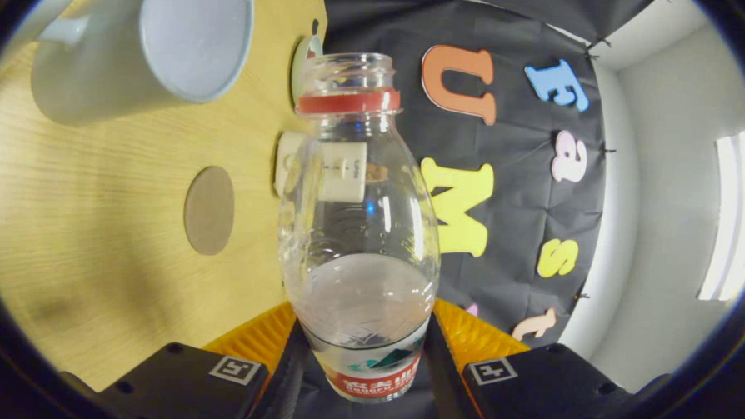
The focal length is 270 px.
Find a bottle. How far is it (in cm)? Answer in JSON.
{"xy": [360, 231], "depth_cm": 8.3}
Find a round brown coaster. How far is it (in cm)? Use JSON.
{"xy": [209, 210], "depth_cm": 26.7}
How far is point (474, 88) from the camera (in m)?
0.884
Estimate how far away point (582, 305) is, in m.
1.093
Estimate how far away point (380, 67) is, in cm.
8.0
